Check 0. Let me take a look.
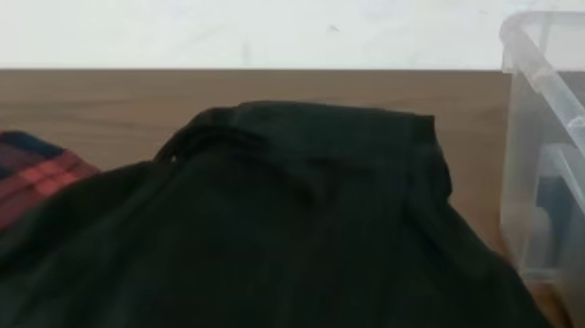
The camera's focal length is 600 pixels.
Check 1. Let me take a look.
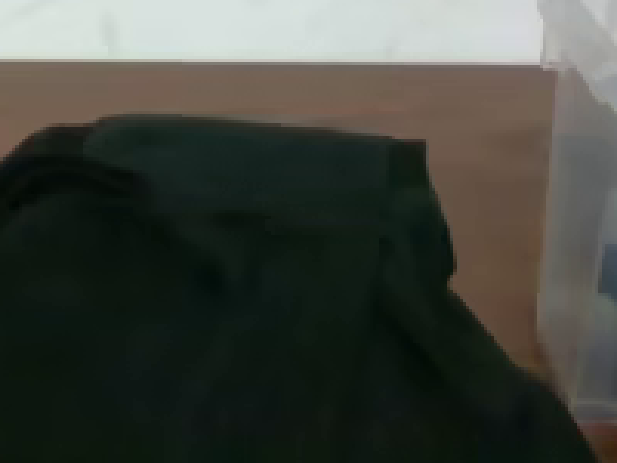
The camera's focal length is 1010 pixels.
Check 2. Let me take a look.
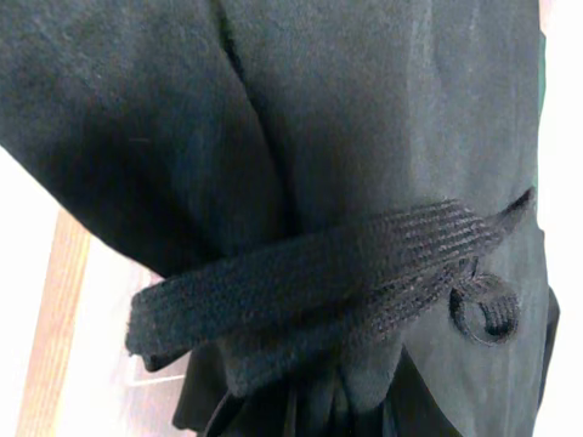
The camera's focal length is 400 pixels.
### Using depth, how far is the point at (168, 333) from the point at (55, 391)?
17.6 inches

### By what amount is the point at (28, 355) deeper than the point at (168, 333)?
15.3 inches

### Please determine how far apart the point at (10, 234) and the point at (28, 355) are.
5.4 inches

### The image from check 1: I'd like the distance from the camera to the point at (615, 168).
12.0 inches

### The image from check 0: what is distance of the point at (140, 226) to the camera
12.5 inches

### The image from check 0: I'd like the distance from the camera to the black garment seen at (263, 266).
11.6 inches

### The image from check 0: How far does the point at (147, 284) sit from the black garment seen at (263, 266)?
2.2 inches

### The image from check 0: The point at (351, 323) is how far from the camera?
10.5 inches

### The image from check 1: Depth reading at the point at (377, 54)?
24.0 inches

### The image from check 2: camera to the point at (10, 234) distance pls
17.1 inches

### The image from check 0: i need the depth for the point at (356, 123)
16.3 inches

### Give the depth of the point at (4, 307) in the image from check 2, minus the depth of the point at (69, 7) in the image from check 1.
-5.6 inches

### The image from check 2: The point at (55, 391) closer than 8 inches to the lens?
nope

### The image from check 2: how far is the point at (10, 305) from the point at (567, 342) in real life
20.4 inches

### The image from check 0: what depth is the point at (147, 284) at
11.0 inches

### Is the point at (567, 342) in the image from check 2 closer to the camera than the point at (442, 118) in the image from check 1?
yep

